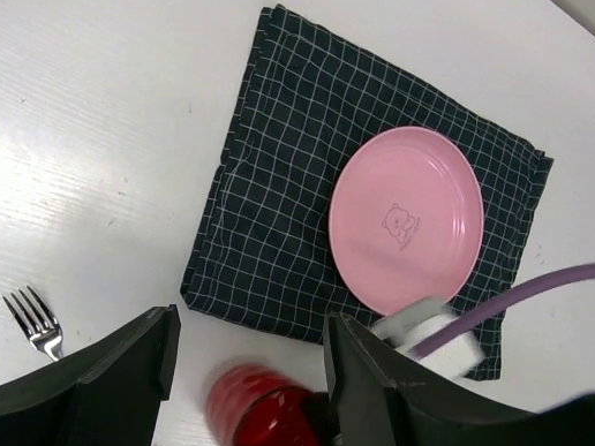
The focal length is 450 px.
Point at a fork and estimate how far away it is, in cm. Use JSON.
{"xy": [36, 320], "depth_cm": 37.0}
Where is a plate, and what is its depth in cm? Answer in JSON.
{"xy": [407, 219], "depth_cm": 49.5}
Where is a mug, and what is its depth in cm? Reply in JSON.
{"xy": [266, 432], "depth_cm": 38.8}
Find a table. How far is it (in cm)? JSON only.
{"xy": [36, 127], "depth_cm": 35.6}
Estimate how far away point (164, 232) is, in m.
0.40
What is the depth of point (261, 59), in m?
0.41
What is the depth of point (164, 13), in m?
0.38
